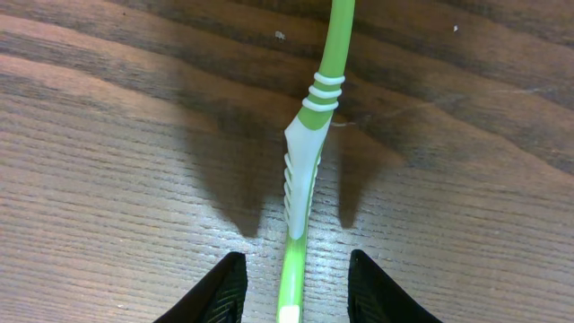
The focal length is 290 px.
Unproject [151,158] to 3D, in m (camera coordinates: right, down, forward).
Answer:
(-0.045, -0.001, 0.095)

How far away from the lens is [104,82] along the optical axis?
85 millimetres

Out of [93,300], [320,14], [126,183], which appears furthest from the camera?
[93,300]

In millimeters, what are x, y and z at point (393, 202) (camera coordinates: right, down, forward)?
(36, 14, 100)

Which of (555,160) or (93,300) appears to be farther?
(93,300)

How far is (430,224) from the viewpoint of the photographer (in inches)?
4.07

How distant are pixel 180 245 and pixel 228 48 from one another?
0.073 m

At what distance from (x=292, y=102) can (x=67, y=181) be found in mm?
82

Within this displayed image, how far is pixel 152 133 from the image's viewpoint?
91 mm

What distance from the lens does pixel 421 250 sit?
0.108 meters

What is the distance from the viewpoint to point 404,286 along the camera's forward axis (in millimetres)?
116

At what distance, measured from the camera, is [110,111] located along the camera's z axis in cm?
8.9

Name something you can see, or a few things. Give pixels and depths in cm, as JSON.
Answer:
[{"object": "toothbrush", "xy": [303, 170], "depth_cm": 8.2}, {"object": "counter", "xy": [108, 179], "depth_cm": 9.8}]

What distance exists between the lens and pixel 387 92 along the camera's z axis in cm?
8.4

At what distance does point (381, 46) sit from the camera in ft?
0.259

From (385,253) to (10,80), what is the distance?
0.134m

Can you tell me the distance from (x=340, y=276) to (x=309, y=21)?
9.2cm

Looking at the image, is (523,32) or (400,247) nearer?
(523,32)
